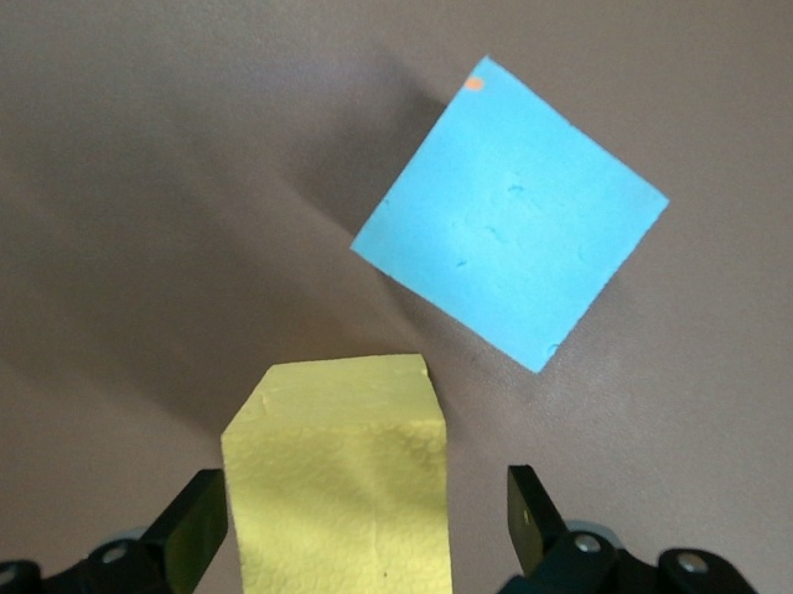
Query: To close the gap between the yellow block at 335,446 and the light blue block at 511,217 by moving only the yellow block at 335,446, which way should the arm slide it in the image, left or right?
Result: Right.
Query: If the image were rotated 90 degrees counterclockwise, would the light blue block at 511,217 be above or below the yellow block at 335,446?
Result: Above.
